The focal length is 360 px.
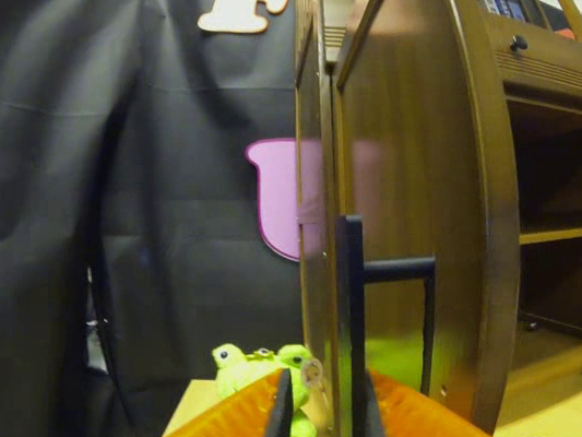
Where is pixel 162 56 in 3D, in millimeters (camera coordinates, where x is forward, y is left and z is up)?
(482, 215, 294)

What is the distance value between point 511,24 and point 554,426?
0.528m

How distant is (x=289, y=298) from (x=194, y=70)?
418mm

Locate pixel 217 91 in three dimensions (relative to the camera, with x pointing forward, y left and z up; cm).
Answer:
(48.7, 11.4, 21.6)

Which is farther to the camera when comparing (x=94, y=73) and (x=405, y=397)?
(x=94, y=73)

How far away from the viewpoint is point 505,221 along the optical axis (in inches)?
4.02

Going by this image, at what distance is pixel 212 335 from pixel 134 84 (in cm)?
45.2

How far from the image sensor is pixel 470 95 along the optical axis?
105mm

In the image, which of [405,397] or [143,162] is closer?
[405,397]

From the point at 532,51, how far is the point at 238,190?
429 mm

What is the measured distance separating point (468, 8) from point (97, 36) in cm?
53.7

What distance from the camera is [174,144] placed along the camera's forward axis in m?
0.488

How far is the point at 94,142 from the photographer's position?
0.436 m

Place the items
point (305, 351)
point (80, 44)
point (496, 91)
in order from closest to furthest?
point (496, 91) < point (305, 351) < point (80, 44)

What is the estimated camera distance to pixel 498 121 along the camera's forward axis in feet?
0.341

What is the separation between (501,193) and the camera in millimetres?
103

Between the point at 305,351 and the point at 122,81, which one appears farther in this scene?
the point at 122,81

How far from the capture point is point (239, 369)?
0.865ft

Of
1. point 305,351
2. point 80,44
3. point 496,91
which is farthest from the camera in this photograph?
point 80,44

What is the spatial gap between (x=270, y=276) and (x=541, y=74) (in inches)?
17.87

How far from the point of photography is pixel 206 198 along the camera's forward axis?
48.9 cm

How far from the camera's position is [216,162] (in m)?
0.488

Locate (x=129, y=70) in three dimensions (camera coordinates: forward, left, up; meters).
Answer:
(0.460, 0.259, 0.258)
